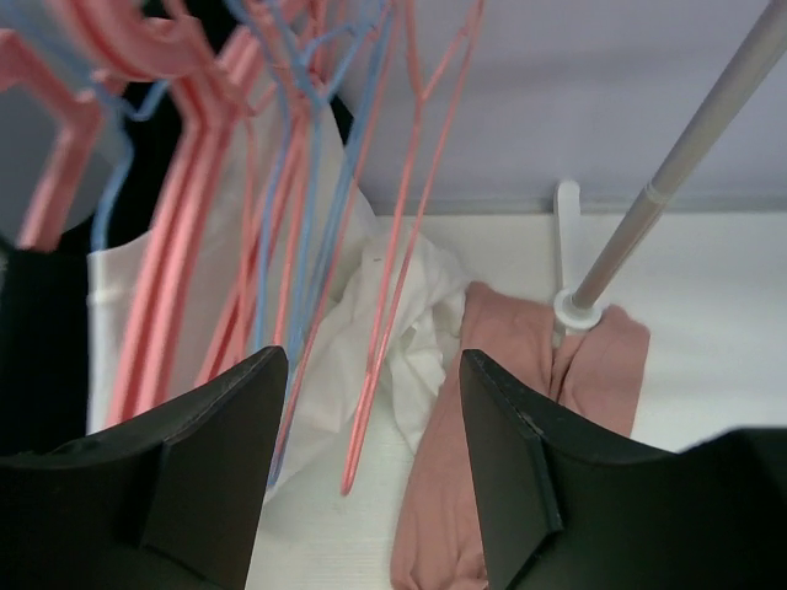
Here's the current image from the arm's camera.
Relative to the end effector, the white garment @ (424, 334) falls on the right.
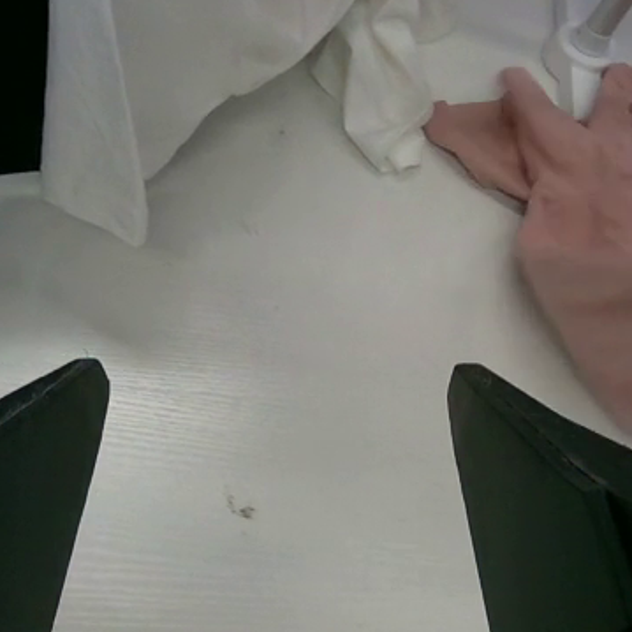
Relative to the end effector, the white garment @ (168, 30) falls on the left.
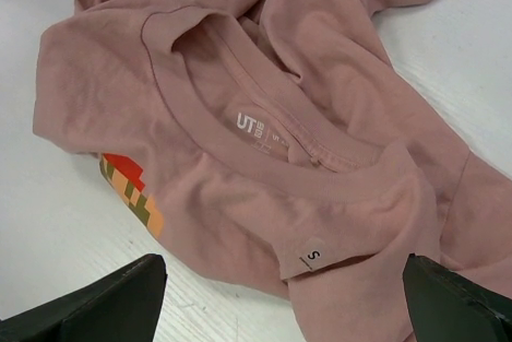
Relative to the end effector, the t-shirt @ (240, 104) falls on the left.
